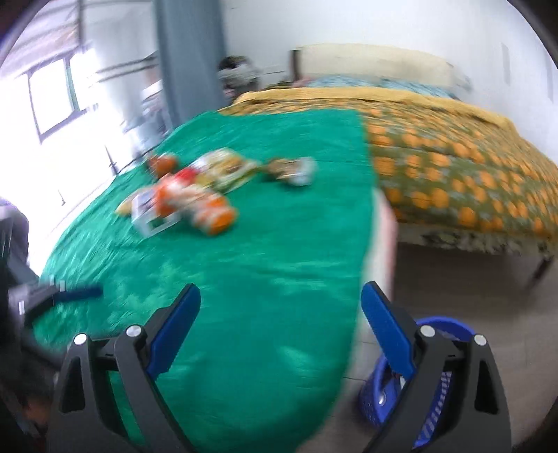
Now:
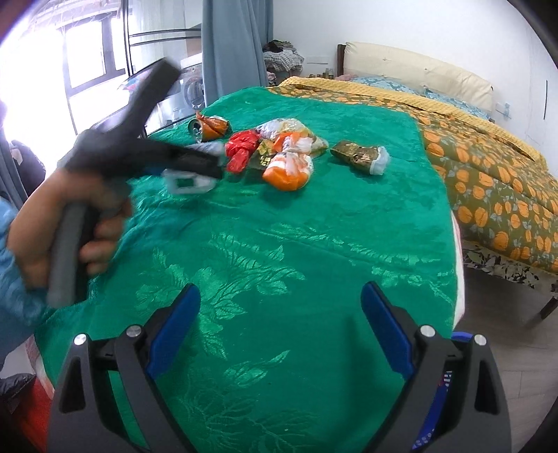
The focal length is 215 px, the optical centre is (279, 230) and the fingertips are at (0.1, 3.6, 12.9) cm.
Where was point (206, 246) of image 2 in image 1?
[152, 277]
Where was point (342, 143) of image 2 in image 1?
[274, 159]
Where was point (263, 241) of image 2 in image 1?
[191, 268]
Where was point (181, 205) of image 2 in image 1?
[136, 245]
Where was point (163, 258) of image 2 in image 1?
[123, 291]
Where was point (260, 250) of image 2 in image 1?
[188, 275]
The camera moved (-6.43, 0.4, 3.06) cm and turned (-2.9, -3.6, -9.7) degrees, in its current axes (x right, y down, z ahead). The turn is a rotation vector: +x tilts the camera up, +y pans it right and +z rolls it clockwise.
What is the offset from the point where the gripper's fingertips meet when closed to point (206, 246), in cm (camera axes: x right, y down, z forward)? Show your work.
Same point in image 1: (152, 277)
Lens distortion: too large to triangulate
Estimated depth ~ 16.9 cm
Right of the camera ~ -5.9 cm
Down from the camera ~ 1.3 cm
Offset = (right, down, depth) - fingertips = (-5.9, 1.3, 16.9) - (0.1, 3.6, 12.9) = (-6.0, -2.3, 4.0) cm
Between the fingers? no
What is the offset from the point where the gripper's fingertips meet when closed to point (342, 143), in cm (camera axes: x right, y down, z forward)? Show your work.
Same point in image 1: (274, 159)
Lens distortion: too large to triangulate
Estimated depth ~ 28.6 cm
Right of the camera ~ 9.2 cm
Down from the camera ~ -12.7 cm
Offset = (right, down, depth) - fingertips = (9.2, -12.7, 28.6) - (0.1, 3.6, 12.9) = (9.1, -16.3, 15.7) cm
Between the fingers? no
